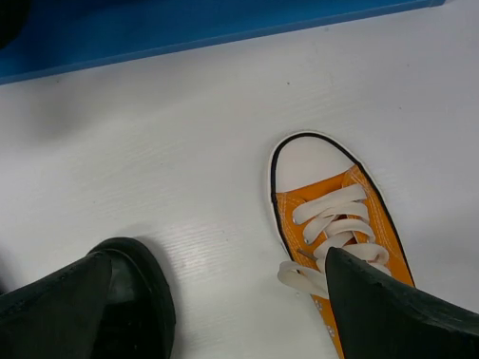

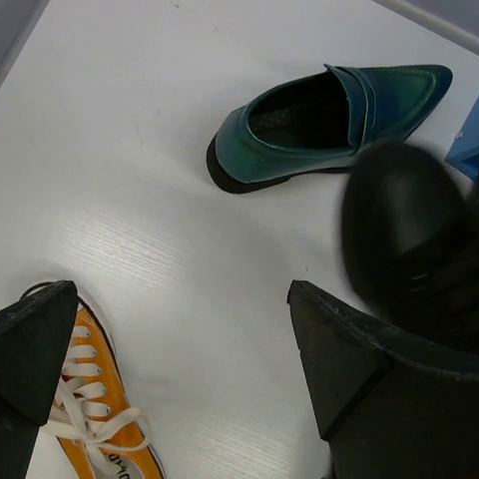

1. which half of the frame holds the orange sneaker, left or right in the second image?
Left
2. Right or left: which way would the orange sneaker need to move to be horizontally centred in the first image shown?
Left
